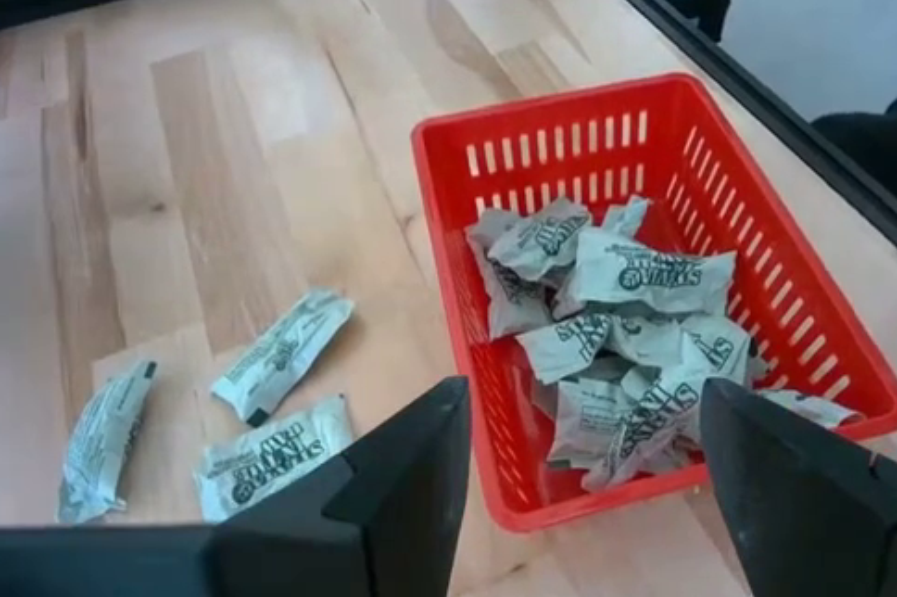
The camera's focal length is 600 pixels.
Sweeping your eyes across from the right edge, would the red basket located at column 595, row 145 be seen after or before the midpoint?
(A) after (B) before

(B)

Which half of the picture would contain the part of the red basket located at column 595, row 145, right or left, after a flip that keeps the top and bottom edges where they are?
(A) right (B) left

(B)

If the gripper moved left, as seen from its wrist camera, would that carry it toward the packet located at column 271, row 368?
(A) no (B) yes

(B)

